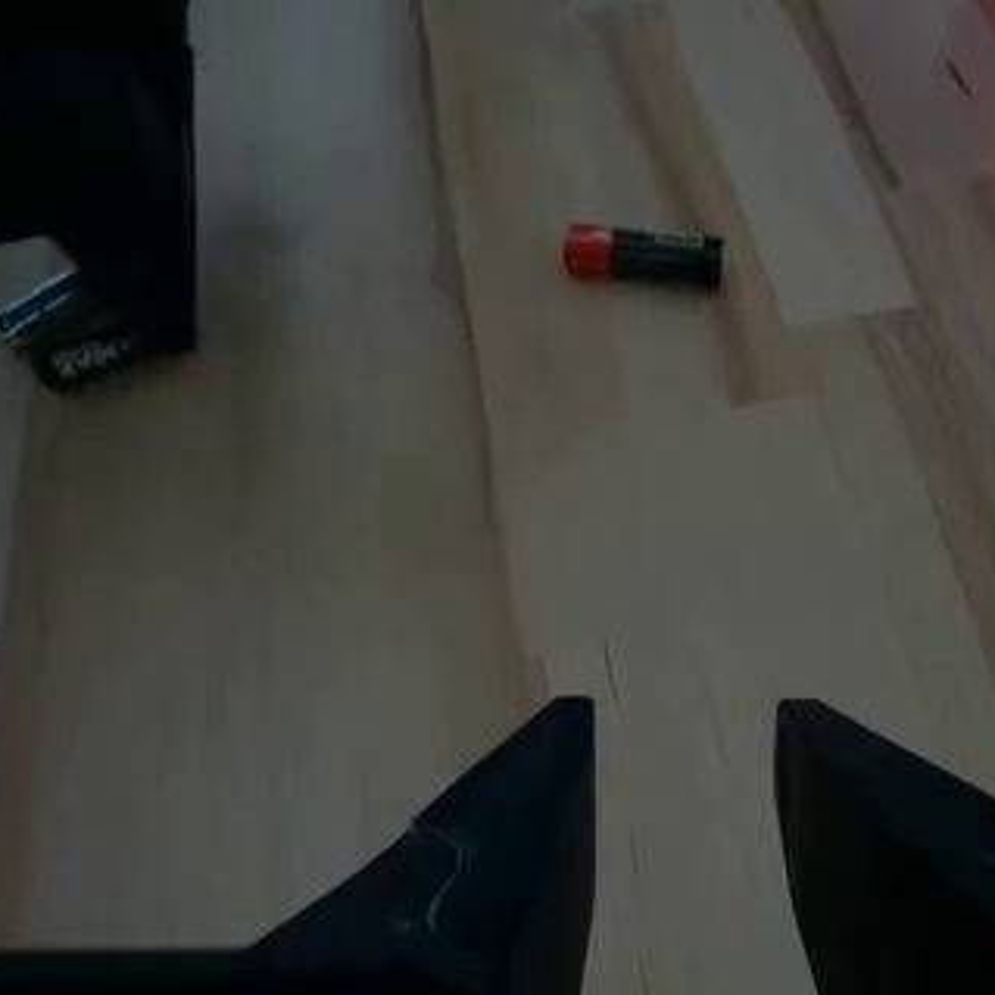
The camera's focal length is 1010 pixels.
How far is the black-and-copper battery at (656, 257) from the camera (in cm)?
31.1
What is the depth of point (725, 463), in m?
0.28
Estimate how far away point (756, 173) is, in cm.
33.8
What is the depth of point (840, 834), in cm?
8.4
